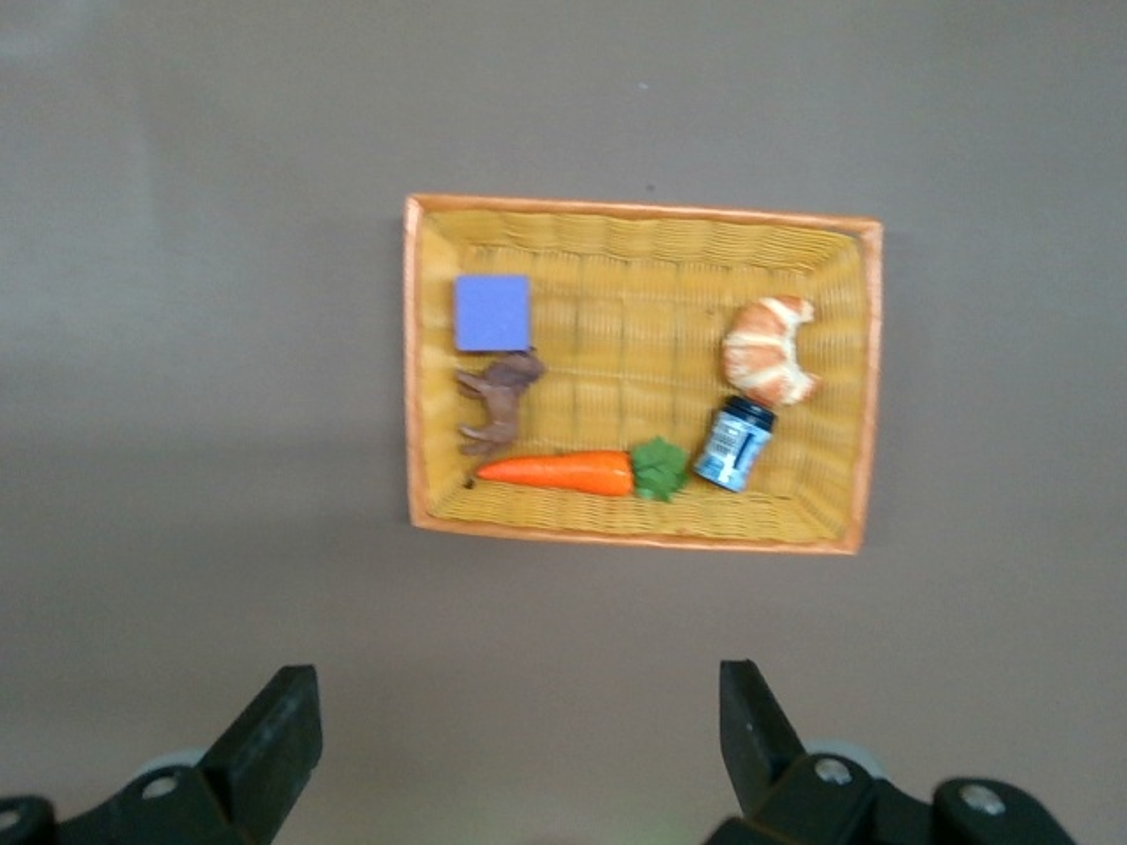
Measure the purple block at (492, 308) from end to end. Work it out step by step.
True span ≈ 6.2 cm
Endpoints: (492, 275), (492, 351)
Apparent span = 351 - 275 = 76 px
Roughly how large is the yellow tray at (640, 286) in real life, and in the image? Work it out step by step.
True span ≈ 39.7 cm
Endpoints: (405, 363), (878, 387)
Apparent span = √((878 - 405)² + (387 - 363)²) = 474 px
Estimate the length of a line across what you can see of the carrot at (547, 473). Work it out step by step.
True span ≈ 14.0 cm
Endpoints: (478, 473), (631, 473)
Apparent span = 631 - 478 = 153 px
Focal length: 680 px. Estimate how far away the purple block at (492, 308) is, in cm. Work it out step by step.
Depth = focal length × true span / apparent span = 680 × 6.2 / 76 = 55.5 cm
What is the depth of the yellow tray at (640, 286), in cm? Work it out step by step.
Depth = focal length × true span / apparent span = 680 × 39.7 / 474 = 57.0 cm
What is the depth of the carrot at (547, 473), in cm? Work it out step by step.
Depth = focal length × true span / apparent span = 680 × 14.0 / 153 = 62.2 cm
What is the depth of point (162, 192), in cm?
62.2
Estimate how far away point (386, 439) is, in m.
0.646
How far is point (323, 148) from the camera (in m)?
0.616
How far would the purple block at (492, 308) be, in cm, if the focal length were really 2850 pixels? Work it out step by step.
Depth = focal length × true span / apparent span = 2850 × 6.2 / 76 = 232.5 cm
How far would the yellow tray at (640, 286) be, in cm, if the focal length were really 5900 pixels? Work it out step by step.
Depth = focal length × true span / apparent span = 5900 × 39.7 / 474 = 494.2 cm
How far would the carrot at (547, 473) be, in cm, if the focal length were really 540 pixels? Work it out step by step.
Depth = focal length × true span / apparent span = 540 × 14.0 / 153 = 49.4 cm
